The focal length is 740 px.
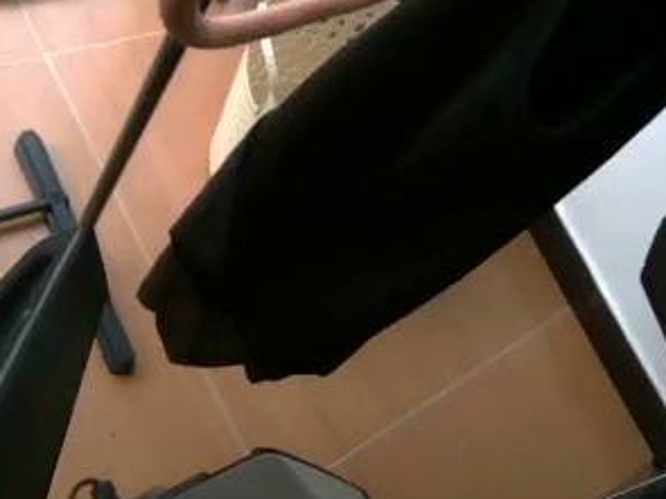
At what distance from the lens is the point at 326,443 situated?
1.20 meters

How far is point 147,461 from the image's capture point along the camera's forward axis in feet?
3.46

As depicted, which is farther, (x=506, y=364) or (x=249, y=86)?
(x=506, y=364)

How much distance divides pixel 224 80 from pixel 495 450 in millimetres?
862

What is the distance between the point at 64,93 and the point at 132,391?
1.650 ft

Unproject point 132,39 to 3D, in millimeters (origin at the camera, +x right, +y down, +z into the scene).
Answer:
(-357, -373, 1300)

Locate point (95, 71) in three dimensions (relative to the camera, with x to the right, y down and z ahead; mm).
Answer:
(-403, -303, 1241)

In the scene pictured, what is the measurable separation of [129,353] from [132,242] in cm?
19.1

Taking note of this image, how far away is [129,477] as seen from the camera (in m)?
1.03

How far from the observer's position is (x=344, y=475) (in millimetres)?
1196

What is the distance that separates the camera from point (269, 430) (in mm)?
1162

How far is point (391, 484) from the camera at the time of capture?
1229mm

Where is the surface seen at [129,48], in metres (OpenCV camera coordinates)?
(-0.358, -0.354, 1.289)

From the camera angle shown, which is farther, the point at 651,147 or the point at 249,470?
the point at 651,147

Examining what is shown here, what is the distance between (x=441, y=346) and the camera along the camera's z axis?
138.1cm

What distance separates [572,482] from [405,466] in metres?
0.38

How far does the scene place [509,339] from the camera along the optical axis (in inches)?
57.68

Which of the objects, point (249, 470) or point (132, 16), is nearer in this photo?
point (249, 470)

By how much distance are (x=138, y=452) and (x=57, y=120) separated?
542mm

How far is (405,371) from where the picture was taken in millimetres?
1327

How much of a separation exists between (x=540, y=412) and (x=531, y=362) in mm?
100
